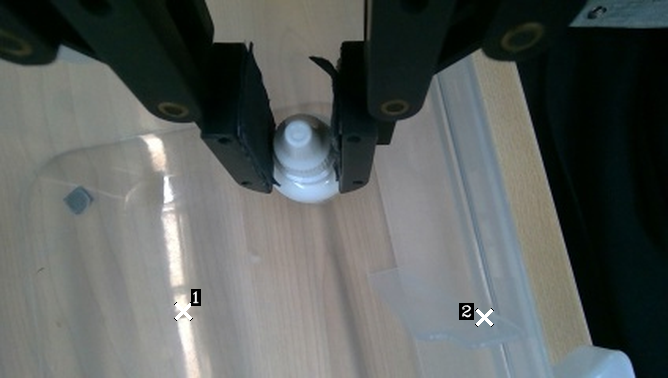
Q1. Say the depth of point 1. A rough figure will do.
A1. The depth is 16 cm.

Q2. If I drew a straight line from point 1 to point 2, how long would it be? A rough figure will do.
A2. That's roughly 15 cm.

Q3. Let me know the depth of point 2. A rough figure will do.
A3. It's roughly 17 cm from the lens.

